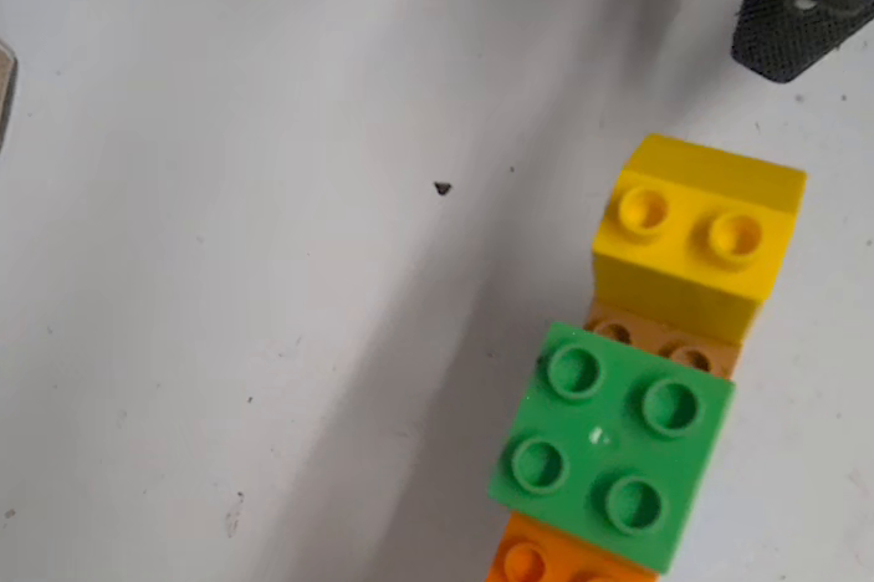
Prompt: Camera stays still; the green brick at [619, 422] moves. Right or left to be horizontally centred?
Response: Left.

Prompt: Is the green brick at [619, 422] less than 2 inches wide?
Response: Yes.

